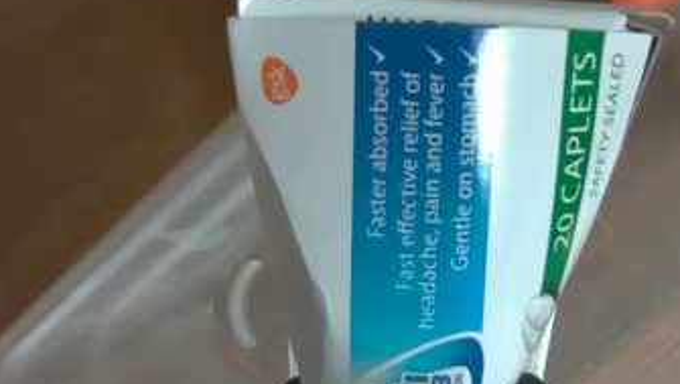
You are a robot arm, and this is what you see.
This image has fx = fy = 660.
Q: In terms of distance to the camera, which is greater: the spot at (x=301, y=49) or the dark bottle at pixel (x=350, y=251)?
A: Not in the image
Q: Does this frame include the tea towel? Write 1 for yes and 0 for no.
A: 0
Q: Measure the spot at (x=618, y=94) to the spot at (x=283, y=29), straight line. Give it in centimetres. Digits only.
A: 3.5
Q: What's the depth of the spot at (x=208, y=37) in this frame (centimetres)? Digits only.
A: 24.1
